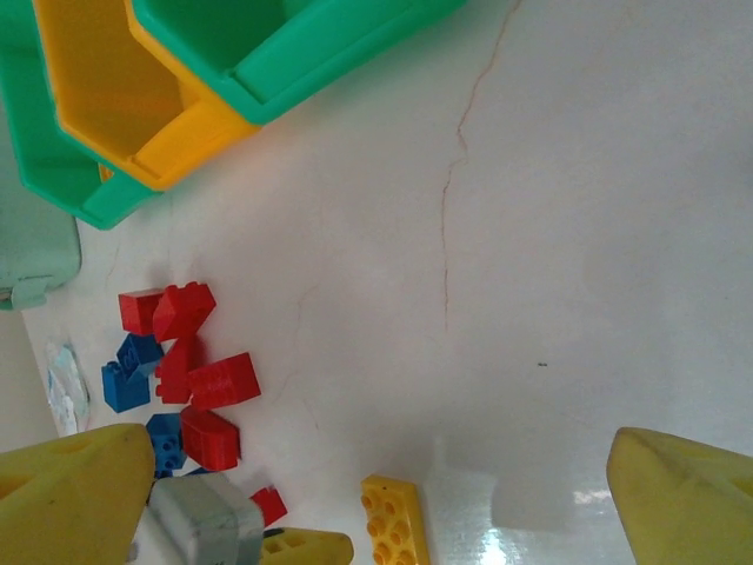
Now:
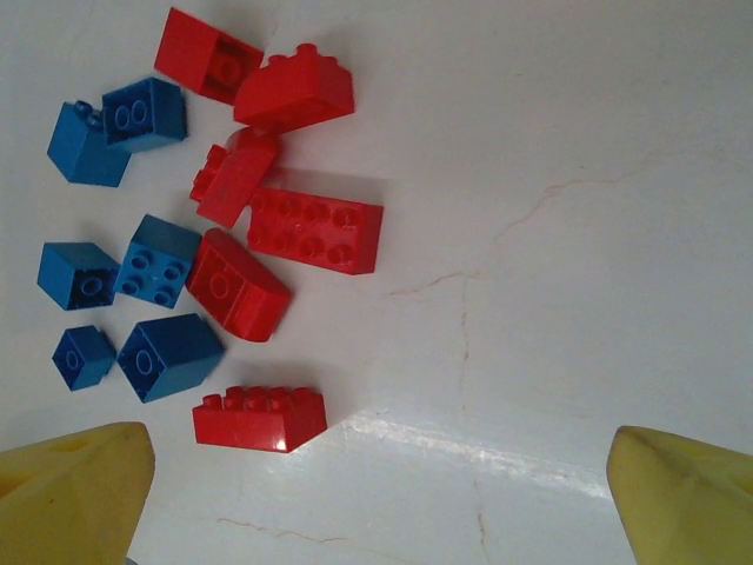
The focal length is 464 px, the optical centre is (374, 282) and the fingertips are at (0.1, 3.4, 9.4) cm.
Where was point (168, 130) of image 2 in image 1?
[150, 358]
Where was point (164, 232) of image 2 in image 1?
[161, 421]
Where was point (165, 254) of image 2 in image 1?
[161, 435]
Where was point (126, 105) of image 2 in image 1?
[126, 354]
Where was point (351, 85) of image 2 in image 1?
[208, 290]
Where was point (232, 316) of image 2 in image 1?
[206, 459]
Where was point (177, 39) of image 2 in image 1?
[124, 310]
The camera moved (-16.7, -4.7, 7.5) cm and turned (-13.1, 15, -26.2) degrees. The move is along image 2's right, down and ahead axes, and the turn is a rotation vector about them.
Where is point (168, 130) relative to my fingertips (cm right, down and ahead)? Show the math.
In image 1: (150, 358)
Lens distortion: small
With the camera's turn undone = (150, 358) rotated by (13.1, -15, 26.2) degrees = (-15, 98)
Parallax in x = -15 − 168 = -183 px
Pixels from centre = -15 − 374 = -389 px
Depth = (focal length × move right − pixels from centre × move ahead) ÷ parallax = (464 × (-16.7) − (-389) × 7.5) ÷ (-183) = (-7748.8 − (-2917.5)) ÷ (-183) = -4831.3 ÷ (-183) = 26.4 cm
Right of the camera ≈ -11.8 cm
Down from the camera ≈ -8.8 cm
Offset = (right, down, depth) − fingertips = (-11.8, -8.8, 26.4) − (0.1, 3.4, 9.4) = (-11.9, -12.2, 17.0) cm
Between the fingers? no
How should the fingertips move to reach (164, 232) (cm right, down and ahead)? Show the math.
In image 1: (161, 421)
Lens distortion: small
With the camera's turn undone = (161, 421) rotated by (13.1, -15, 26.2) degrees = (-25, 174)
Parallax in x = -25 − 164 = -189 px
Pixels from centre = -25 − 374 = -399 px
Depth = (focal length × move right − pixels from centre × move ahead) ÷ parallax = (464 × (-16.7) − (-399) × 7.5) ÷ (-189) = (-7748.8 − (-2992.5)) ÷ (-189) = -4756.3 ÷ (-189) = 25.2 cm
Right of the camera = (x − centre x) × depth ÷ focal length = (164 − 374) × 25.2 ÷ 464 = -11.4 cm
Down from the camera = (y − centre y) × depth ÷ focal length = (232 − 282) × 25.2 ÷ 464 = -2.7 cm
Offset = (right, down, depth) − fingertips = (-11.4, -2.7, 25.2) − (0.1, 3.4, 9.4) = (-11.5, -6.1, 15.8) cm
Between the fingers? no
